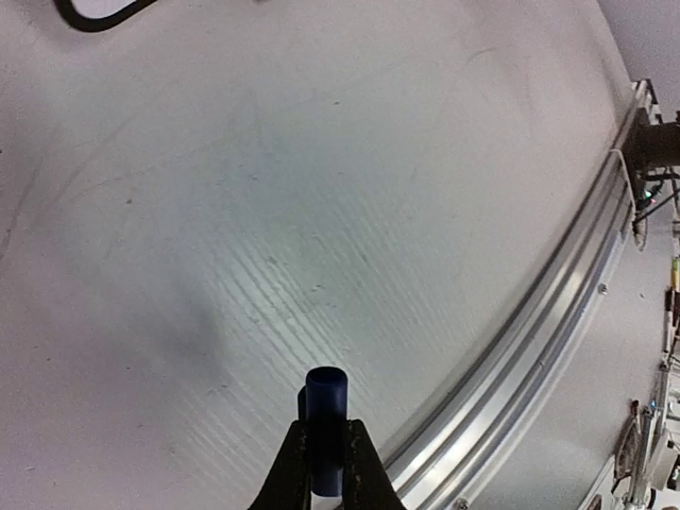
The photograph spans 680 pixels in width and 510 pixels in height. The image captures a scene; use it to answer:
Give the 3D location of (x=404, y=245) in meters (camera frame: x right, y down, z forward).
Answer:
(0.039, -0.001, 0.189)

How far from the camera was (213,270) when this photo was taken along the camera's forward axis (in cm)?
14.4

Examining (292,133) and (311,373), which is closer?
(311,373)

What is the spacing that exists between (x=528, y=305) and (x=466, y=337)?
0.223 feet

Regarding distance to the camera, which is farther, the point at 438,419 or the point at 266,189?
the point at 438,419

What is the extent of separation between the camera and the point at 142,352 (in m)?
0.130

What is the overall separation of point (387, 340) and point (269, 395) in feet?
0.222

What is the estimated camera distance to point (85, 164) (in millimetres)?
119

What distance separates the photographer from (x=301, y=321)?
16.2cm

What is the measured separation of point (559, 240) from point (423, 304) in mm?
167

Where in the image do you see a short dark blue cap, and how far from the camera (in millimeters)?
(326, 404), 87 millimeters

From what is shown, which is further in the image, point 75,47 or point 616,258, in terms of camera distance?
point 616,258

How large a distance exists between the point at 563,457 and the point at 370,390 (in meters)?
0.291

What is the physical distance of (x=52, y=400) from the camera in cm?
11.1

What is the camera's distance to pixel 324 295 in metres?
0.168

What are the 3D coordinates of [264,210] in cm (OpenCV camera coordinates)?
(-2.9, -1.6, 15.4)

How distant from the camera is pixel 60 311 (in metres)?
0.115

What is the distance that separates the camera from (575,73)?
303 mm
